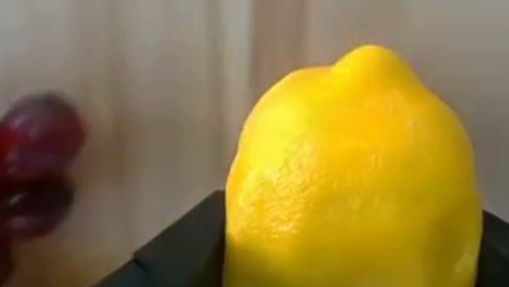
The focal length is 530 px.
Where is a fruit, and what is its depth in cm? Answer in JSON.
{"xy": [354, 200], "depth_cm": 7.6}
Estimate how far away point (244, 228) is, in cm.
8.1
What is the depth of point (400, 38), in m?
0.120
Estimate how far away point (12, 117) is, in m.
0.101
